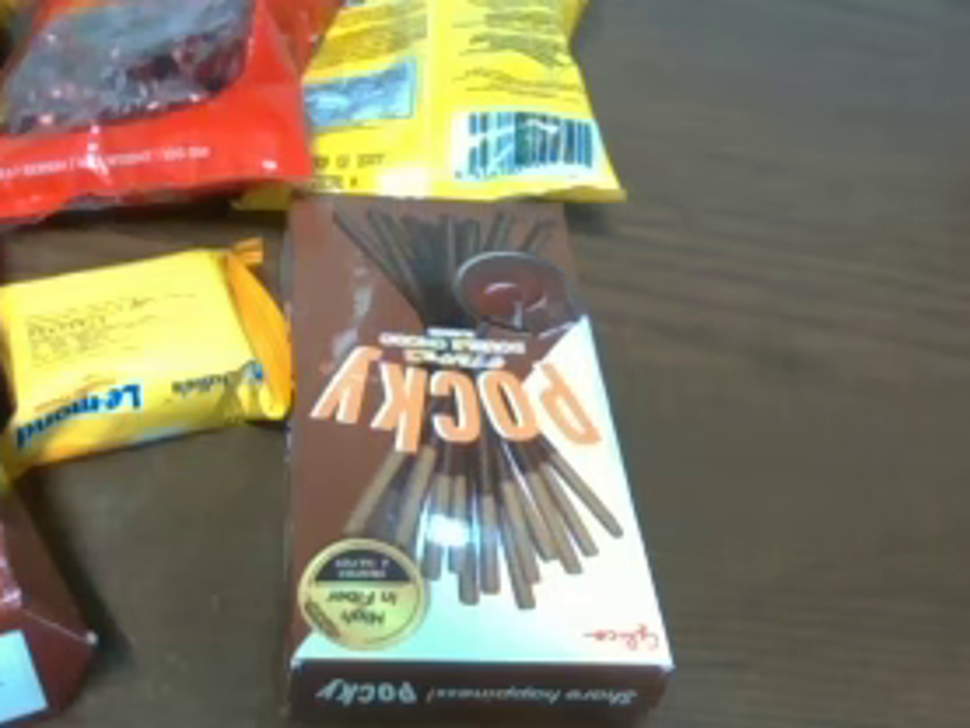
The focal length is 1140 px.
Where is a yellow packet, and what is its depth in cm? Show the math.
Location: (145, 341)
Edge pixels: (3, 381), (282, 325)
Size in the image = √((282 - 3)² + (381 - 325)²) = 285 px
Actual size ≈ 6.6 cm
Distance from the camera = focal length · actual size / size in the image = 1140 · 6.6 / 285 = 26.4 cm
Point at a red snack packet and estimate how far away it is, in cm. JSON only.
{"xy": [145, 113], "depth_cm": 30.8}
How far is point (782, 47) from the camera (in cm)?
43.5
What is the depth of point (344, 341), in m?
0.264
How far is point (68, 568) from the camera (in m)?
0.254
